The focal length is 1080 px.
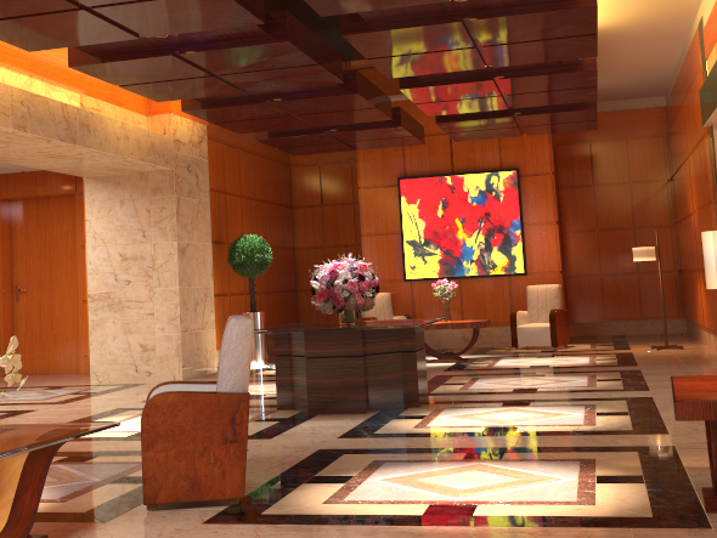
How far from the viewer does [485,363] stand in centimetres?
1440

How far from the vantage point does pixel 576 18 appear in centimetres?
925

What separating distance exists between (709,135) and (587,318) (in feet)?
23.1

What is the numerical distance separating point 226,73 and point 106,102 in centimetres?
283

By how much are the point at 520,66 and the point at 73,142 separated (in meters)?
4.88

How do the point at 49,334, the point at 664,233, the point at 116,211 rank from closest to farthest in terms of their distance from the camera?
1. the point at 116,211
2. the point at 49,334
3. the point at 664,233

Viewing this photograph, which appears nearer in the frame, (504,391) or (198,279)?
(504,391)

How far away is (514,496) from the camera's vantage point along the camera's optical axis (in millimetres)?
5618

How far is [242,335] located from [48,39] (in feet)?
14.0

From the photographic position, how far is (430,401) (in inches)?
400

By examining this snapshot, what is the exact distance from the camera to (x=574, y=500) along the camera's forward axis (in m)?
5.44

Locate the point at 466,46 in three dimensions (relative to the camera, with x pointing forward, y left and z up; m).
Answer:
(10.08, -1.01, 2.09)

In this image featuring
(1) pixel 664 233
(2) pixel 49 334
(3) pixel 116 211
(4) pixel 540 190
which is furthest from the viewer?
(1) pixel 664 233

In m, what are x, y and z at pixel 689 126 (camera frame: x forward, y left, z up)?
(14.86, -4.49, 1.95)

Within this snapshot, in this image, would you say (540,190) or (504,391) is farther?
(540,190)

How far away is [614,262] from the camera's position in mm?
19513

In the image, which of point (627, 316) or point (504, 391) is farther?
point (627, 316)

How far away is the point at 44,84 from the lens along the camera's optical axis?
1132 centimetres

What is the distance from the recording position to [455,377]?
1261 cm

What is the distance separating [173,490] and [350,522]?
3.29 feet

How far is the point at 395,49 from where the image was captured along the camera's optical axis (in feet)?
32.8

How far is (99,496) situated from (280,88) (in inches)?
252

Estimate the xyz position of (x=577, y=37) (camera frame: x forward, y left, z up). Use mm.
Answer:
(9977, -2030, 2151)
